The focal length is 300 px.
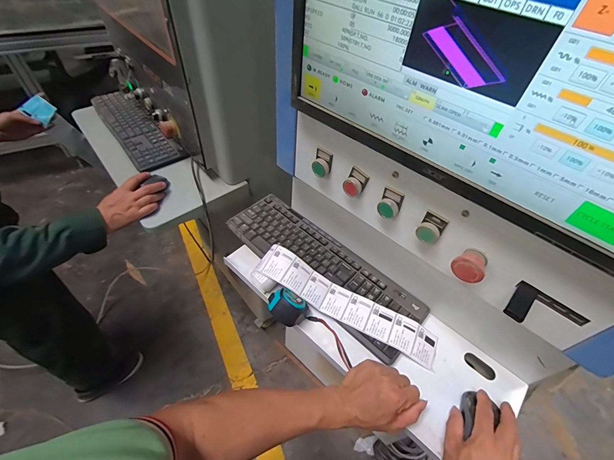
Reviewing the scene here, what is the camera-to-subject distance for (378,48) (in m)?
0.323

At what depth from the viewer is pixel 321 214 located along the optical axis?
67.8 cm

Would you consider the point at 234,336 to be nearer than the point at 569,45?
No

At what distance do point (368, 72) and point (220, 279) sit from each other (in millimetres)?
1562

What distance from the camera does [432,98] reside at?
0.310 meters

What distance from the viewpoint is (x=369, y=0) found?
30.3 cm

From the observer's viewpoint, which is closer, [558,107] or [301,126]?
[558,107]

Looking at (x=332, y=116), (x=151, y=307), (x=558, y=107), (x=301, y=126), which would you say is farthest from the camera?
(x=151, y=307)

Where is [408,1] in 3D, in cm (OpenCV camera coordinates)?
(9.3, -21.0, 27.9)

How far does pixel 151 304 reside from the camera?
1.738 m

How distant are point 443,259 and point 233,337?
138.7cm

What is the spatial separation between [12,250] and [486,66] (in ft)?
2.598

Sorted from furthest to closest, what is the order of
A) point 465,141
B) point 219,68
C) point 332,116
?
point 219,68
point 332,116
point 465,141

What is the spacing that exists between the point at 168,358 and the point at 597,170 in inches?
69.39

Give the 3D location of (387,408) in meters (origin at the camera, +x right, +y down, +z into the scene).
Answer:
(0.111, 0.246, 0.416)

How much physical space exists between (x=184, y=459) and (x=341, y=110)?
1.501 ft

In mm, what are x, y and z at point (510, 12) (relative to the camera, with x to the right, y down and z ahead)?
(159, -170, 236)

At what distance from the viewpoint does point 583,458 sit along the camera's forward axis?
4.341ft

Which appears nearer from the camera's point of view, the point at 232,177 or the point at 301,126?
the point at 301,126

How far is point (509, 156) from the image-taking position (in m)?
0.291

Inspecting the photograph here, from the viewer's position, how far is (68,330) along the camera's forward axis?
0.969m

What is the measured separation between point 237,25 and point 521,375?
78.6 cm

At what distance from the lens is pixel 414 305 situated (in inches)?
22.45
